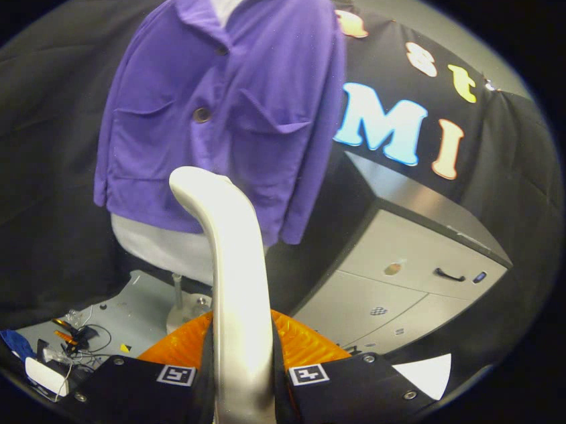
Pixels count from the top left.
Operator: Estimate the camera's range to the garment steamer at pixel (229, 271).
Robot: Approximately 4.4 in.
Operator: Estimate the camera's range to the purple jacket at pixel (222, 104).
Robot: Approximately 9.6 in.
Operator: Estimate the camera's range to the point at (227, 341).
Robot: Approximately 3.4 in.
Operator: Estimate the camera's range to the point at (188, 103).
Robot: Approximately 9.4 in.
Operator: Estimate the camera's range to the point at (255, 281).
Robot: Approximately 4.4 in.
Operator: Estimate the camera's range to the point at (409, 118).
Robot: Approximately 27.8 in.
